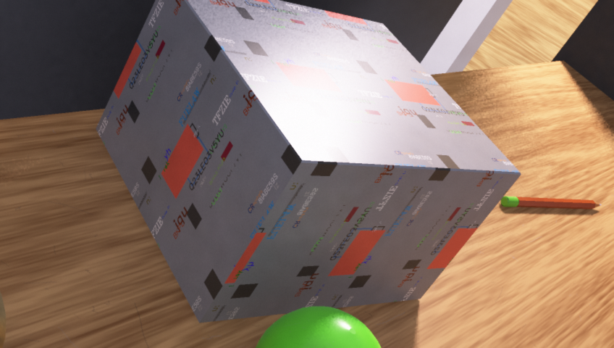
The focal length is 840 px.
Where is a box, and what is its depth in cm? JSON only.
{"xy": [295, 158], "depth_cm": 33.4}
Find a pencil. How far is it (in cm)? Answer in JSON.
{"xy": [547, 203], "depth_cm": 66.9}
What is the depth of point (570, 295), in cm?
58.1
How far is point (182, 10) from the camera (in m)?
0.395
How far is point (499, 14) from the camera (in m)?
2.167
